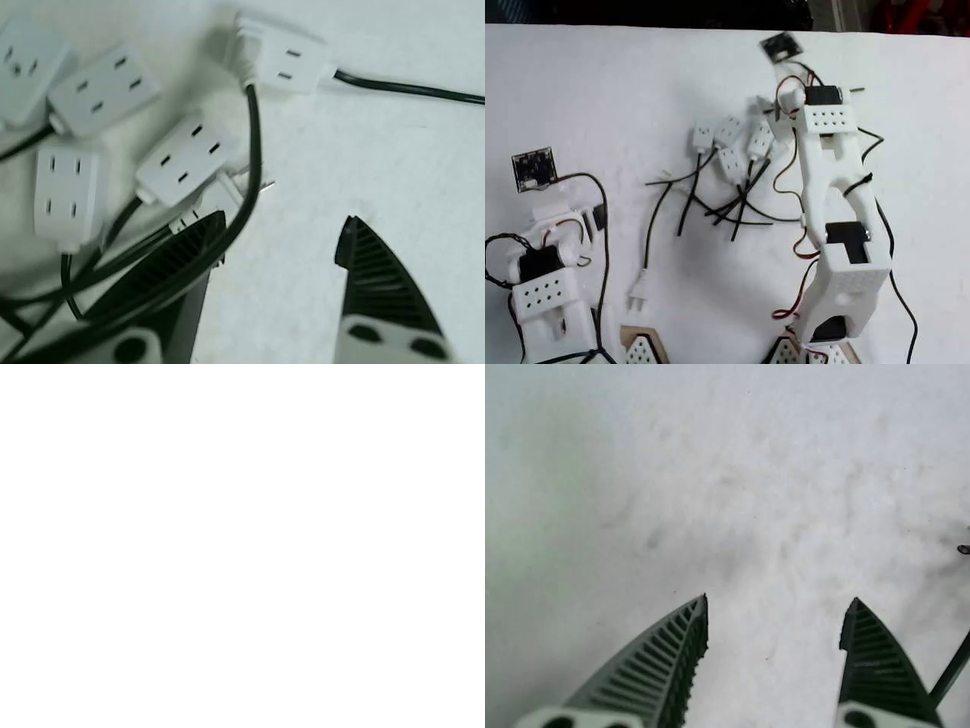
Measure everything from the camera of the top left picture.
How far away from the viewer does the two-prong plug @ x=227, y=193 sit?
approximately 19.8 centimeters

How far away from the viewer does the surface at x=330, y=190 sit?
approximately 20.6 centimeters

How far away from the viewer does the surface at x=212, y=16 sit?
approximately 18.8 centimeters

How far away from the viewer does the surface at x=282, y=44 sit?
approximately 17.4 centimeters

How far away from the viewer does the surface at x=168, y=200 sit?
approximately 18.2 centimeters

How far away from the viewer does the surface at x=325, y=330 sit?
approximately 21.5 centimeters

